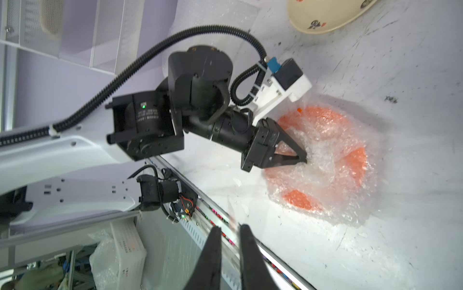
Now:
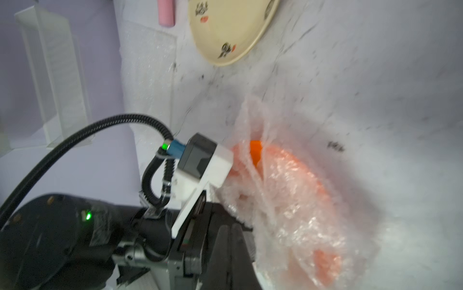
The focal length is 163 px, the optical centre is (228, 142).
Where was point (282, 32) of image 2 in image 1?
[370, 20]
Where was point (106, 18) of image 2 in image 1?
out of view
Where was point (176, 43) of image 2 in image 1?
[258, 13]
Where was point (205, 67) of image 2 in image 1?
[285, 36]
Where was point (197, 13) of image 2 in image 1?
out of view
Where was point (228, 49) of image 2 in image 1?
[318, 25]
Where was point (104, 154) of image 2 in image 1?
hidden
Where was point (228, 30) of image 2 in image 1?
[321, 11]
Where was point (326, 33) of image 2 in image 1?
[405, 26]
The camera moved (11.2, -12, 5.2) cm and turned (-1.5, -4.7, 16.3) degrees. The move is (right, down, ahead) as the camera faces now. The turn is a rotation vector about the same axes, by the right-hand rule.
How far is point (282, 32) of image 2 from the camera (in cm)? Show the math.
Same point in image 1: (370, 20)
Lens distortion: small, but non-square pixels can throw off triangulation
Depth ≈ 15.8 cm
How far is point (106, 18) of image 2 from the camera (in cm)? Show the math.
Same point in image 1: out of view, so can't triangulate
Depth ≈ 57.5 cm
